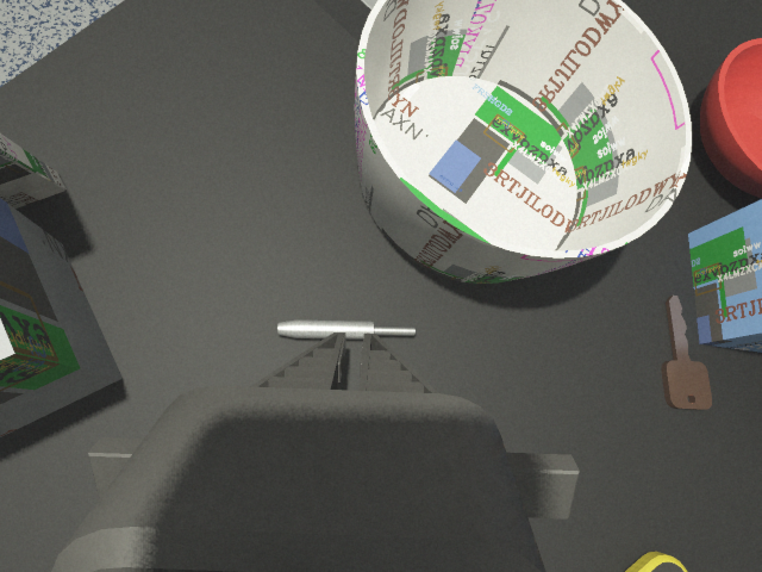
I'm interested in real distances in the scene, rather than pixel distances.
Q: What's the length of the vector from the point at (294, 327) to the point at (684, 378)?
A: About 17 centimeters
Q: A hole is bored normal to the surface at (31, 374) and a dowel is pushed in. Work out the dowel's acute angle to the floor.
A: About 0°
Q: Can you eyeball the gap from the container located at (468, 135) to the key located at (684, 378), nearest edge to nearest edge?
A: About 5 centimeters
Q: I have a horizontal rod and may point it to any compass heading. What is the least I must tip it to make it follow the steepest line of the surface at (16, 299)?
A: About 90°
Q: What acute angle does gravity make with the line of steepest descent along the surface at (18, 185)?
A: About 16°
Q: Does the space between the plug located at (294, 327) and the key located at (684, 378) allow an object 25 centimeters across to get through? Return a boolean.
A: False
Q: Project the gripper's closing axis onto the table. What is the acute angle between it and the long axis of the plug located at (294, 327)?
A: About 3°
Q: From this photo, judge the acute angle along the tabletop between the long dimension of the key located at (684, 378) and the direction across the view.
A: About 88°
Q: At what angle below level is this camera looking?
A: About 71°
